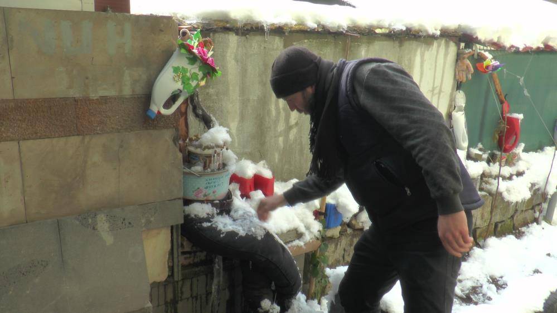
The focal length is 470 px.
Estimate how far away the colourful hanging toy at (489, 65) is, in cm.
550.4
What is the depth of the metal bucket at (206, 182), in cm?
319.9
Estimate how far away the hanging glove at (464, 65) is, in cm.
551.6
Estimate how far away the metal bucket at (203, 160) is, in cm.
320.0
